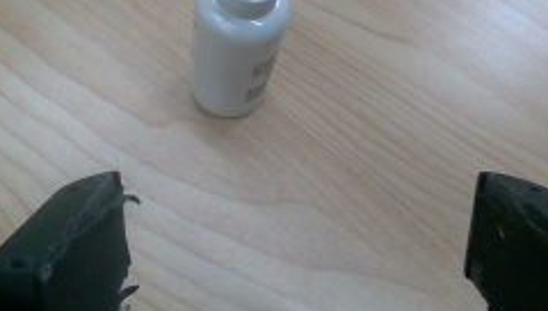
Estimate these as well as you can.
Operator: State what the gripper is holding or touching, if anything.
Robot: The gripper isn't holding anything; its jaws are open and apart.
Operator: How far does the spot at (325, 275) lie from the point of view of this shot (cm)? Tell me briefly.
Robot: Roughly 17.7 centimetres.
Operator: Seen from the camera, which is farther off, the little bottle located at (240, 28) or the spot at (403, 85)? Tell me briefly.
Robot: The spot at (403, 85), by depth.
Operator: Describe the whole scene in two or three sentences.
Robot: A small white bottle with dark printed markings on its side stands on a light wood-grain surface, with its top cut off by the upper edge of the photo. Two dark, worn-looking gripper fingers reach in from the lower left and lower right, with bare surface between them.
